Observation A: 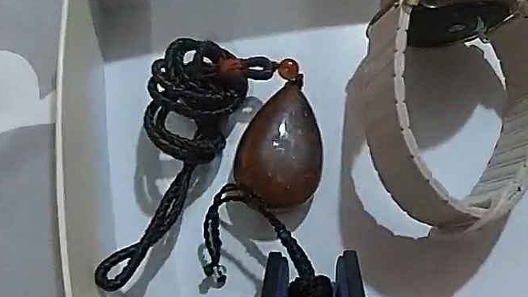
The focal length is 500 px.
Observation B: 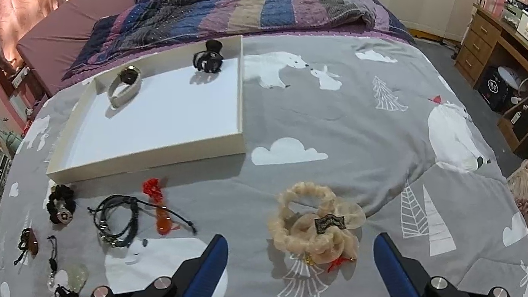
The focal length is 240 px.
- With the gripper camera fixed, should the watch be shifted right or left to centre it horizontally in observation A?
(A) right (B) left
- (B)
